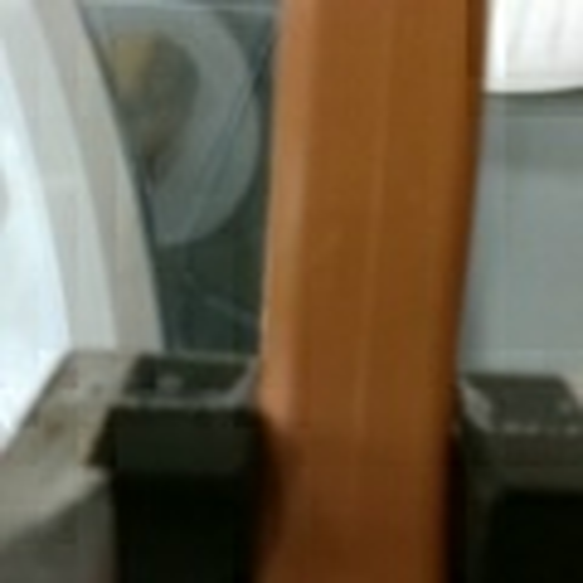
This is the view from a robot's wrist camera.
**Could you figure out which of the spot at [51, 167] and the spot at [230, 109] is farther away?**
It's the spot at [230, 109].

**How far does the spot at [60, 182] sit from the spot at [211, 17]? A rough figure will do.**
I get 0.09 m.

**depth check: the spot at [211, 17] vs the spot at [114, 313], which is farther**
It's the spot at [211, 17].

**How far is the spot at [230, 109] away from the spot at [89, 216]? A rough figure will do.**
The distance is about 0.09 m.

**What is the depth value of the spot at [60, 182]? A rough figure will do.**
The depth is 0.15 m.

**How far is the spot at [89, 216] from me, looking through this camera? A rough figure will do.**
It's roughly 0.15 m from the lens.

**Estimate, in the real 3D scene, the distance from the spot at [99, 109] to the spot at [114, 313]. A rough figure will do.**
That's roughly 0.04 m.

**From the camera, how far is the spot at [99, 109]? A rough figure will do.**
Looks like 0.15 m.

